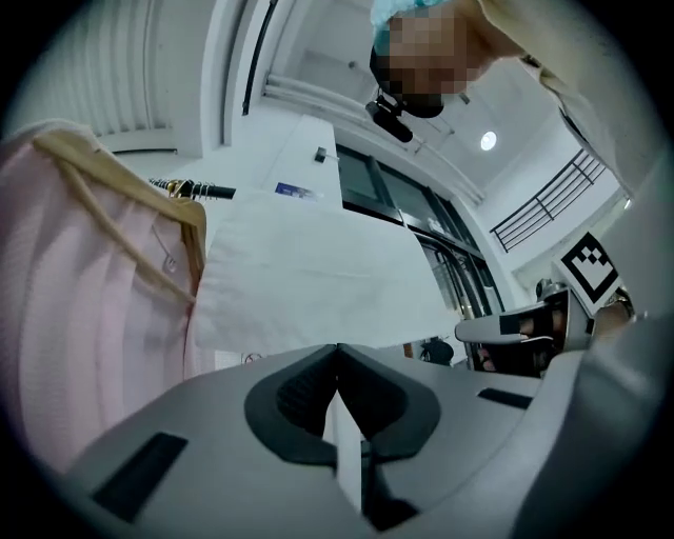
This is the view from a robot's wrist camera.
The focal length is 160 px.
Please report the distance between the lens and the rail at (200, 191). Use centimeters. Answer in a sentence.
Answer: The distance between the lens and the rail at (200, 191) is 25.7 cm.
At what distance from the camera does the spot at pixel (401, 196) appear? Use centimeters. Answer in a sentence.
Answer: The camera is separated from the spot at pixel (401, 196) by 282.9 cm.
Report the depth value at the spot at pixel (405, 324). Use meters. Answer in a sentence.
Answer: The spot at pixel (405, 324) has a depth from the camera of 0.242 m.
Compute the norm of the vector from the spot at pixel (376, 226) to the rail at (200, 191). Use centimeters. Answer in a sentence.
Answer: Going straight from the spot at pixel (376, 226) to the rail at (200, 191) covers 39.7 cm.
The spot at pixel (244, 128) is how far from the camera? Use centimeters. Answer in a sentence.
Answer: The spot at pixel (244, 128) sits 120.0 cm from the camera.
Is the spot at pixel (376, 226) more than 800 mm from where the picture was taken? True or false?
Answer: False
